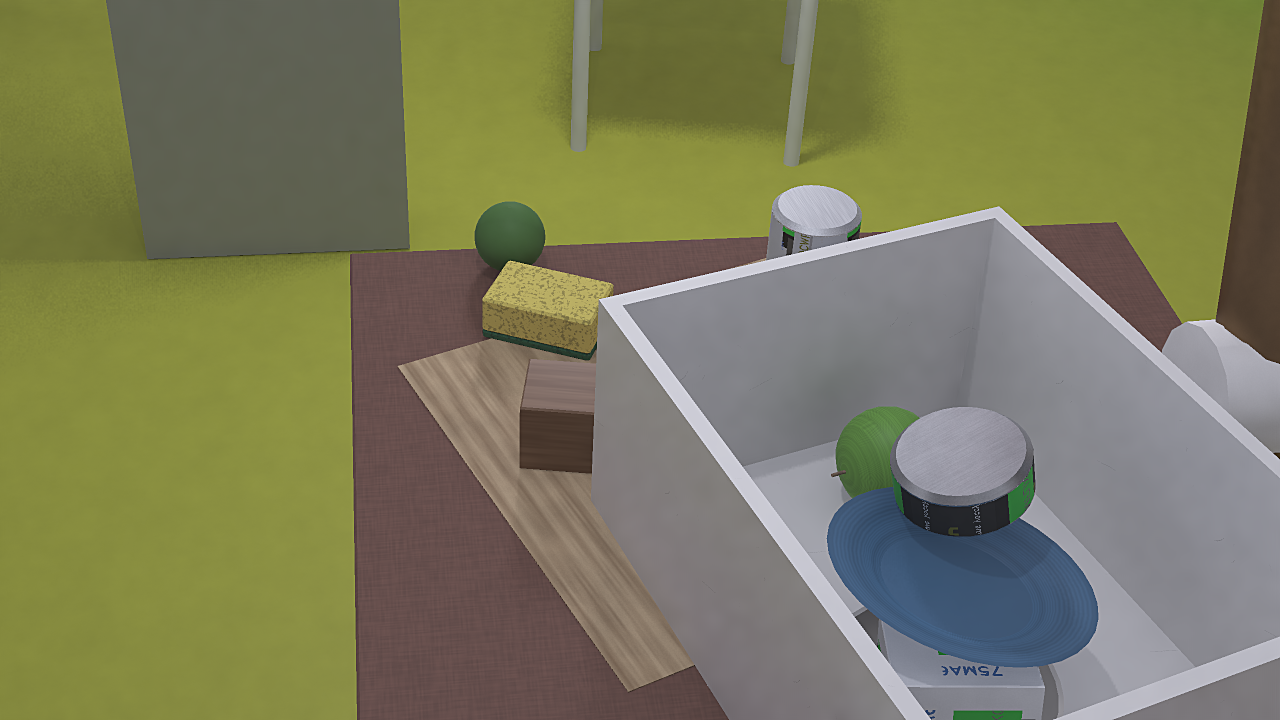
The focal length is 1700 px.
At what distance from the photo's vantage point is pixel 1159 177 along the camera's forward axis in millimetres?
3048

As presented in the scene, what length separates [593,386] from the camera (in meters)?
1.173

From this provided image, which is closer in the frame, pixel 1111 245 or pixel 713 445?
pixel 713 445

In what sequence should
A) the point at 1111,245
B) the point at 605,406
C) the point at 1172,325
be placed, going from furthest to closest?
the point at 1111,245
the point at 1172,325
the point at 605,406

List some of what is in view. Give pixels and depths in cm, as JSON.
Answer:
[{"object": "can", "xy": [963, 472], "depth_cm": 100.4}, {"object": "plate", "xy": [964, 585], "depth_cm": 100.0}]

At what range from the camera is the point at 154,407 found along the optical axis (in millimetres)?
2421

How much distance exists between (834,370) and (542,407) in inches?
8.01

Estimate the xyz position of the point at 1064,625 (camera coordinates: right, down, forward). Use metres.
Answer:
(0.243, 0.152, 0.974)

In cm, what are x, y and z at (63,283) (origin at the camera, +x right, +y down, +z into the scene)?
(-89.6, -11.9, 264.4)

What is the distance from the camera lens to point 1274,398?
1.065 m

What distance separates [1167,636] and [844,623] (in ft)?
1.090

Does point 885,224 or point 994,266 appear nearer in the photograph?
point 994,266

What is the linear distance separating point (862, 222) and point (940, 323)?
1713 mm

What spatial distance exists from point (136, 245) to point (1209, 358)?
2.035 metres

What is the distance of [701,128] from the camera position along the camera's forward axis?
3.109m

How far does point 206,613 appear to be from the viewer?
211.6 centimetres

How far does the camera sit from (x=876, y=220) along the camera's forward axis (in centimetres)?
289.4

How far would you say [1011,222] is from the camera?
1151 mm
